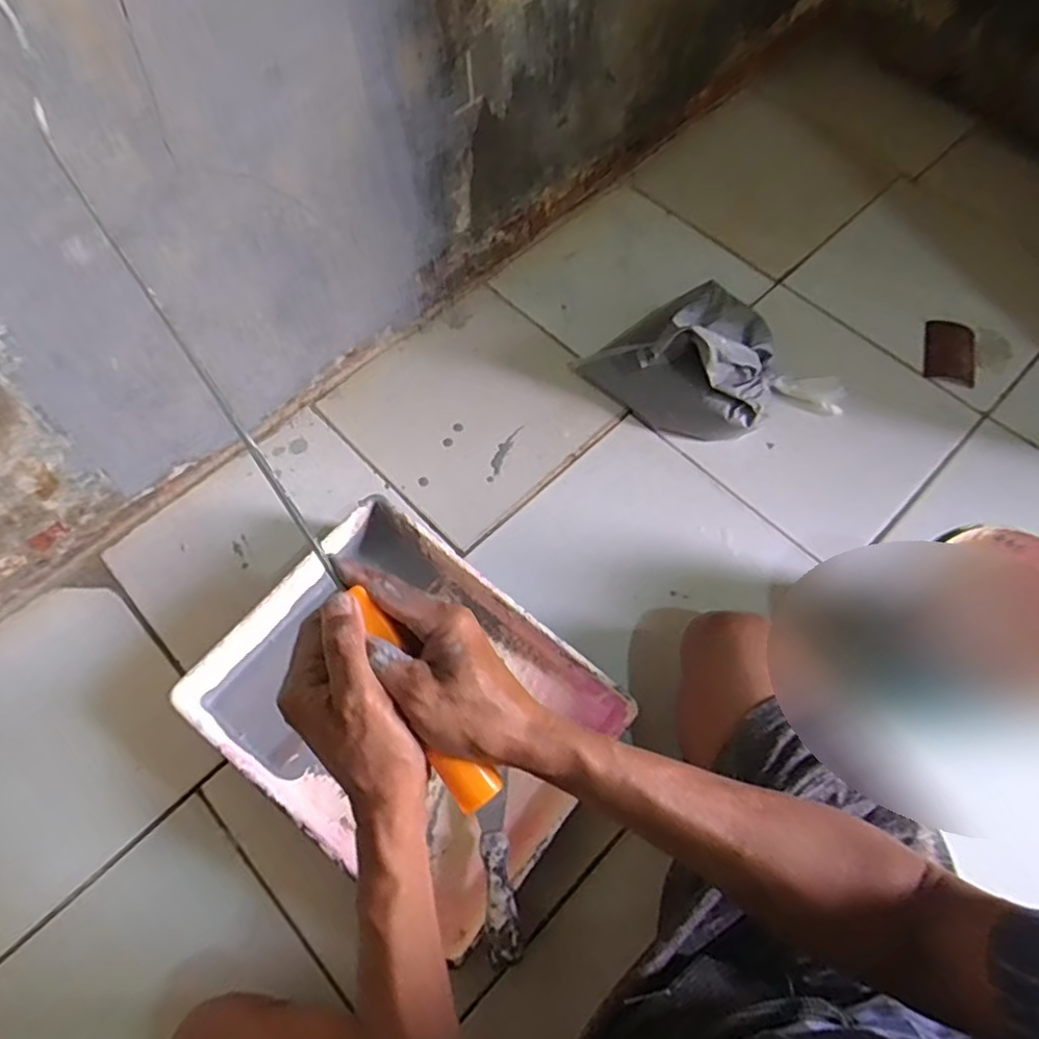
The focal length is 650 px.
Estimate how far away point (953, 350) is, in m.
0.89
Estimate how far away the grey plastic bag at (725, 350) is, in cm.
81.1
